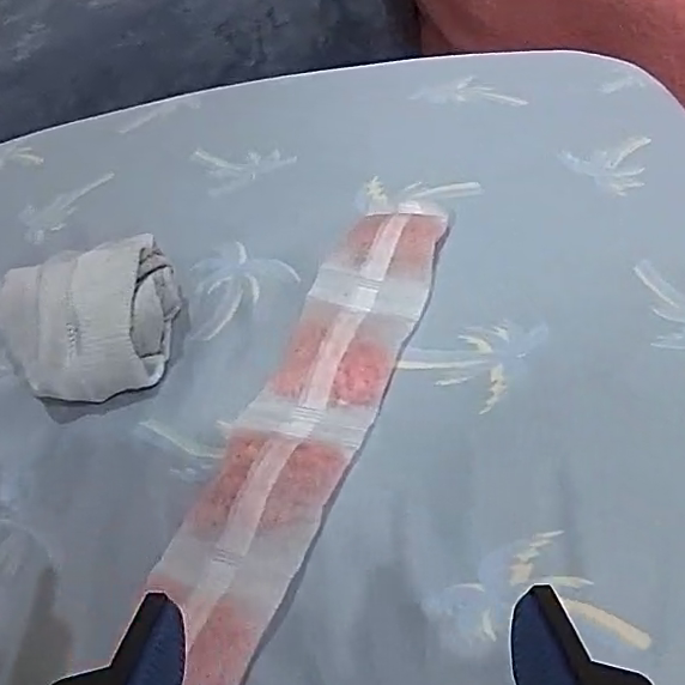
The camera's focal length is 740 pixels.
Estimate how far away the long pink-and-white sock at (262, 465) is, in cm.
23.0
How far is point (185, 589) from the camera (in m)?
0.199
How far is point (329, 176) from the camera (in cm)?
30.8
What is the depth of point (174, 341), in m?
0.261
